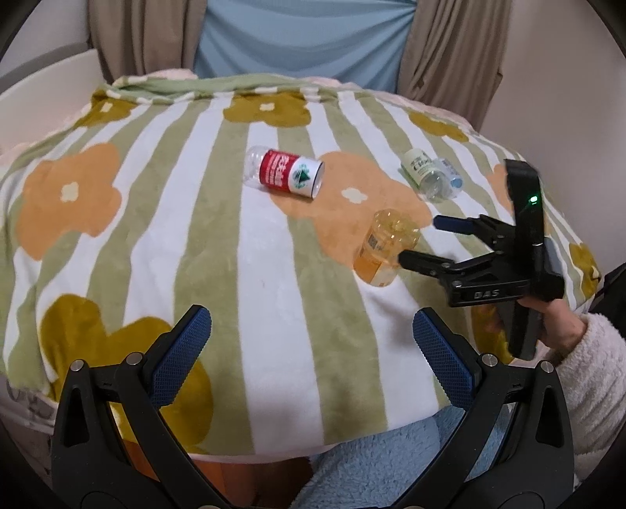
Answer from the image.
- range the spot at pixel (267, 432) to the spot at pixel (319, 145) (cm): 49.8
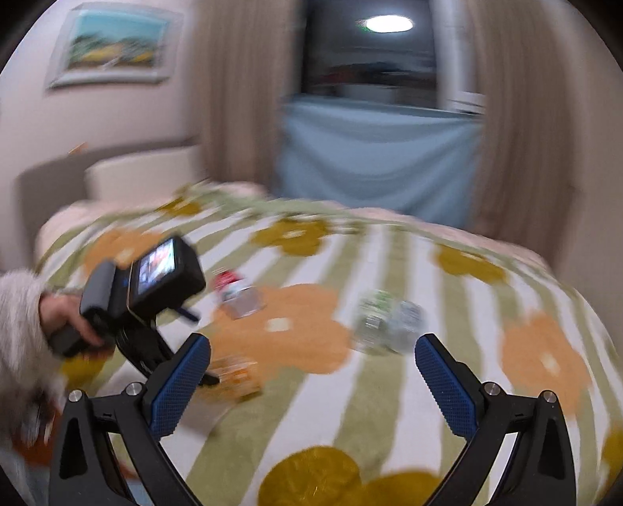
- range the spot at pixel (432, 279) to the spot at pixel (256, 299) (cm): 39.3
